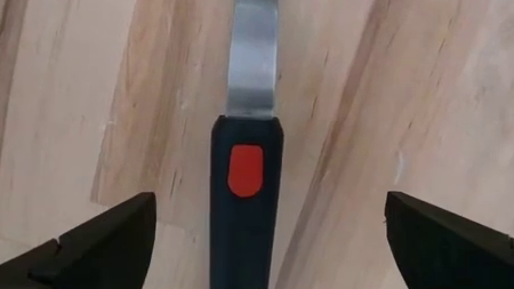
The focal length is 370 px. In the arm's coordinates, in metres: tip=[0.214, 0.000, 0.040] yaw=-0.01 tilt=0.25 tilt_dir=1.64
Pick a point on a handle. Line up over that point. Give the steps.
Handle: at (248, 138)
Spot straight below the gripper: (269, 193)
Offset right in the picture ≈ -0.008 m
Offset up in the picture ≈ 0.020 m
Picture right, in the arm's axes = (cos(yaw), sin(yaw)) = (cos(-0.01), sin(-0.01)) = (1.000, -0.010)
Picture up, in the arm's axes = (-sin(yaw), cos(yaw)) = (0.010, 1.000)
Move = offset right × picture right + offset up × picture up = -0.008 × (1.000, -0.010) + 0.020 × (0.010, 1.000) = (-0.008, 0.020) m
Target = tip + move = (0.214, 0.000) + (-0.008, 0.020) = (0.206, 0.020) m
Distance to move = √((-0.008)² + 0.020²) = 0.022 m
Lined up already (within 0.02 m)? 0.022 ≥ 0.02, so no
